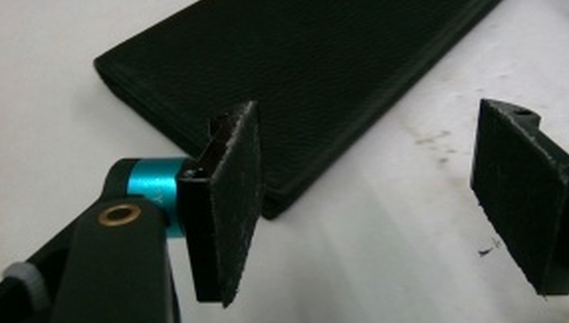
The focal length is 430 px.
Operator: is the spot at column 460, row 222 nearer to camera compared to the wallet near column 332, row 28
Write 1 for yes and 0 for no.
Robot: 1
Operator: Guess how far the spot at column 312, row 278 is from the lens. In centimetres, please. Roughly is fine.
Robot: 13 cm
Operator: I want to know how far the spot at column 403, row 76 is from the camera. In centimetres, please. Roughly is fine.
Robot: 17 cm
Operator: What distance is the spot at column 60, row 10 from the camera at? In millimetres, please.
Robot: 214 mm
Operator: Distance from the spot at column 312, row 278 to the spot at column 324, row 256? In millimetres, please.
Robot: 8 mm
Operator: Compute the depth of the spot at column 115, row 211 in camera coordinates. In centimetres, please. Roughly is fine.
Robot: 8 cm
